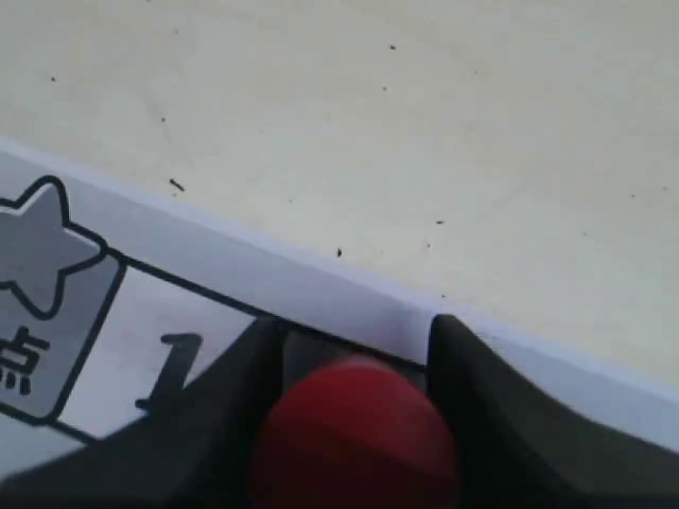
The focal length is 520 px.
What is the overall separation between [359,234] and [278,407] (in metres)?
0.063

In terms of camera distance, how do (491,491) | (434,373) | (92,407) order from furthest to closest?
(92,407) > (434,373) > (491,491)

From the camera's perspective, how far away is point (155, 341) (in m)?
0.141

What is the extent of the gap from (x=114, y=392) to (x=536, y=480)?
115 millimetres

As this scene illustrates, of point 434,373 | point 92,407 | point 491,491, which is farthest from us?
point 92,407

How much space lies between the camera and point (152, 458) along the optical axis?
62 millimetres

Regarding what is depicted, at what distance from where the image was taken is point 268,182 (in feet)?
0.488

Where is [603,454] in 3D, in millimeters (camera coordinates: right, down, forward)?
(32, 27, 63)

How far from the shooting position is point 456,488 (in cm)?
8.7

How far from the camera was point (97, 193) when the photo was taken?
149 millimetres

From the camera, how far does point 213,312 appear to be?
14.2 centimetres

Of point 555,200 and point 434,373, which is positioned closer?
point 434,373

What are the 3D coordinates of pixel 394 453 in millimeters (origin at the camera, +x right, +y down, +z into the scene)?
(9, 37, 89)

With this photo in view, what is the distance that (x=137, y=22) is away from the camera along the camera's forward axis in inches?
6.24

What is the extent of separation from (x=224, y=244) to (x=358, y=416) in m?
0.071

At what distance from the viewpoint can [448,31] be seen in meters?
0.157

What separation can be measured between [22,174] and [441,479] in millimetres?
136

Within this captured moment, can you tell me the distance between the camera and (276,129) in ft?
0.498

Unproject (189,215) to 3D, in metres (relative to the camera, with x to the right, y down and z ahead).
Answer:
(-0.042, -0.005, 0.147)

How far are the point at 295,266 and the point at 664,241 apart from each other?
10.2cm

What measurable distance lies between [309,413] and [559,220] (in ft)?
0.305

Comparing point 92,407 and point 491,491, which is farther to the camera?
point 92,407

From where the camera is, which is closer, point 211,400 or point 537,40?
point 211,400
